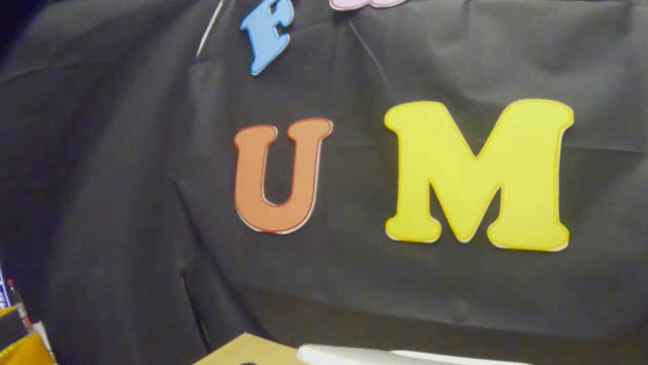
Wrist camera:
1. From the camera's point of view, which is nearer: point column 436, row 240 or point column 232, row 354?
Point column 436, row 240
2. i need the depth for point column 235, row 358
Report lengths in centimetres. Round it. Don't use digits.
Seventy-three centimetres
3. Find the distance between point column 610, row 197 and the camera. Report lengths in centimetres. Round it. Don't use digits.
Thirty-eight centimetres
